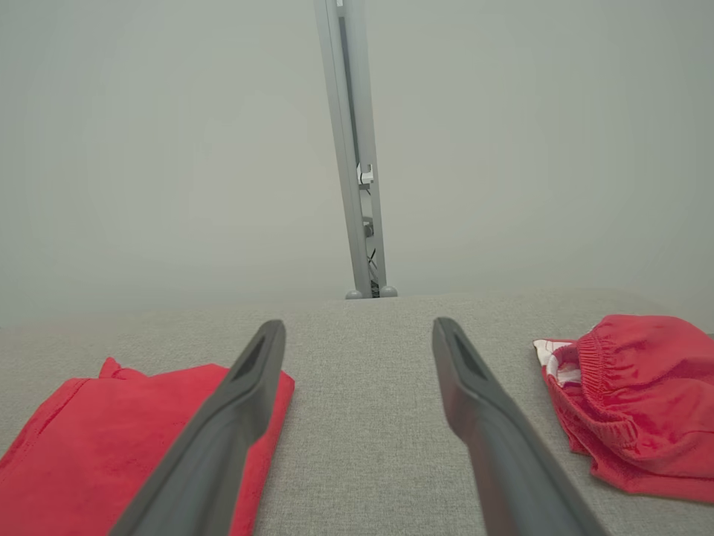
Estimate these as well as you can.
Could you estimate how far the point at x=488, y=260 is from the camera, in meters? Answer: 0.777 meters
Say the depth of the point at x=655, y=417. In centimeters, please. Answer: 23.4 centimeters
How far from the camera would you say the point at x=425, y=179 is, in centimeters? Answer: 72.4 centimeters
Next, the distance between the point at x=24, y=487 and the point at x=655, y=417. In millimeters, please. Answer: 434 millimeters
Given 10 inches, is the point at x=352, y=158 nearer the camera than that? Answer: No
